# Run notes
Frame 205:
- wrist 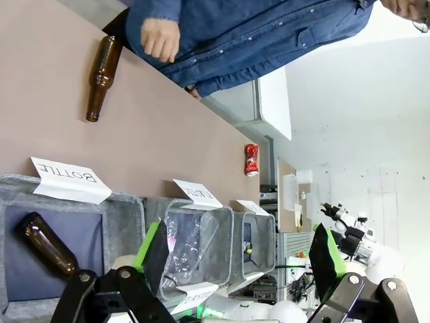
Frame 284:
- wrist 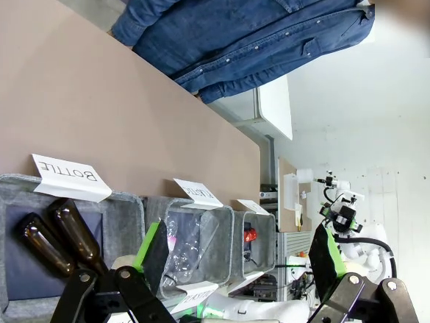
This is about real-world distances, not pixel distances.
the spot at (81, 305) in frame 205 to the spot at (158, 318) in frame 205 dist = 1.1in
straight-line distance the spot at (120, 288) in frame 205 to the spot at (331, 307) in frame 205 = 3.0in
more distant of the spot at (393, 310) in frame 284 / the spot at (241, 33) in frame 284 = The spot at (241, 33) in frame 284
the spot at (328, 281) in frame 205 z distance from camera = 4.1in
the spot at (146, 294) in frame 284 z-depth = 3.3in
